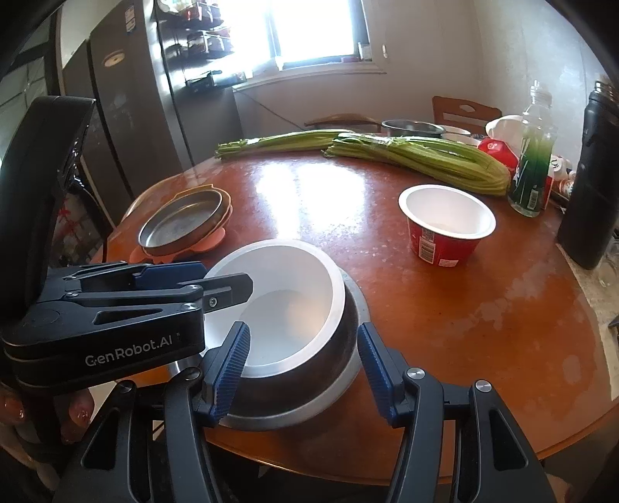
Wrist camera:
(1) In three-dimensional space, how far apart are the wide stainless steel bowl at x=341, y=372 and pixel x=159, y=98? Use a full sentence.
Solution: distance from the wide stainless steel bowl at x=341, y=372 to pixel x=159, y=98 is roughly 110.3 centimetres
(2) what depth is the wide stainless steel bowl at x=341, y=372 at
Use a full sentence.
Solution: The distance from the camera to the wide stainless steel bowl at x=341, y=372 is 12.1 centimetres.
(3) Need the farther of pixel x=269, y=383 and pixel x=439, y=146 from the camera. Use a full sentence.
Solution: Seen from the camera, of pixel x=269, y=383 and pixel x=439, y=146 the further one is pixel x=439, y=146.
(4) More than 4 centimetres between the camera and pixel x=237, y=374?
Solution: yes
